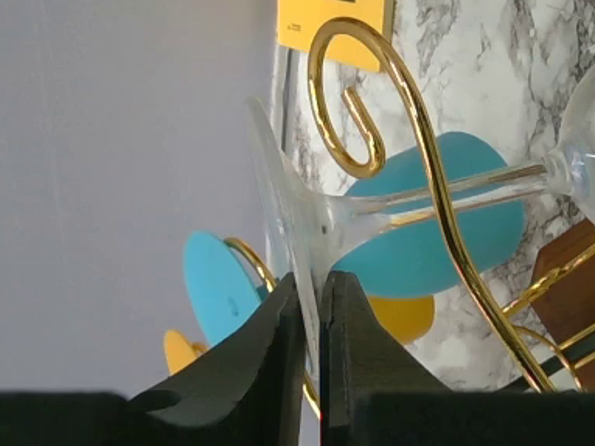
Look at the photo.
- range to pixel <52, 426>: 1.3 inches
- real distance pixel <566, 347> to pixel <19, 229>: 18.8 inches
- shallower of pixel <78, 362> and pixel <566, 347>: pixel <566, 347>
- distance from camera to pixel <457, 92>: 18.6 inches
